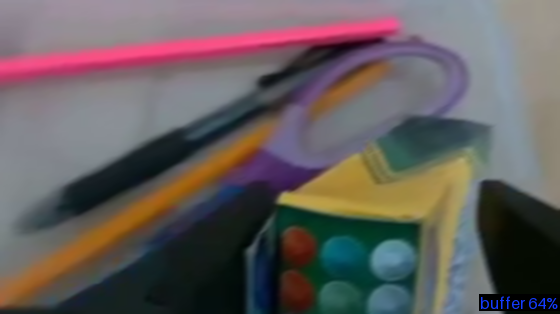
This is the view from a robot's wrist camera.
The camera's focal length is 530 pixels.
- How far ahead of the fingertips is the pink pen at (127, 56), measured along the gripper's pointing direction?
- 7.2 cm ahead.
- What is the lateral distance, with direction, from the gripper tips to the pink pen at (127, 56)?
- It's 7.5 cm left.
